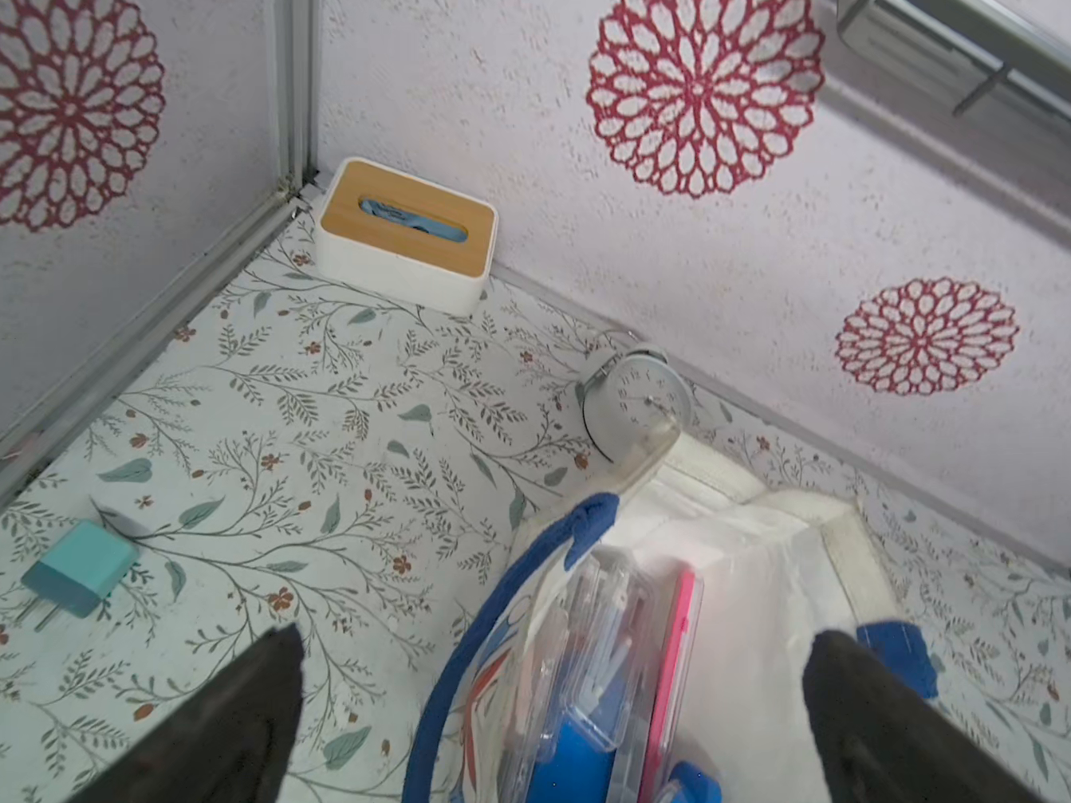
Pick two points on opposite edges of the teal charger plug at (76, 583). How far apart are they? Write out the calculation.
Physical size ≈ 4.5 cm
Opposite edges: (44, 555), (99, 604)
Size in pixels = √((99 − 44)² + (604 − 555)²) = 74 px
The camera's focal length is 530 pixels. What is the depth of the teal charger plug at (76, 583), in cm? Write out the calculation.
Depth = focal length × physical size / size in pixels = 530 × 4.5 / 74 = 32.2 cm
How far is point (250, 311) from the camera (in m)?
0.51
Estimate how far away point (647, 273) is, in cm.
63.3
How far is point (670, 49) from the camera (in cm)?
46.5
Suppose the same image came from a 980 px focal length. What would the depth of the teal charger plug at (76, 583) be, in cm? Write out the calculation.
Depth = focal length × physical size / size in pixels = 980 × 4.5 / 74 = 59.6 cm
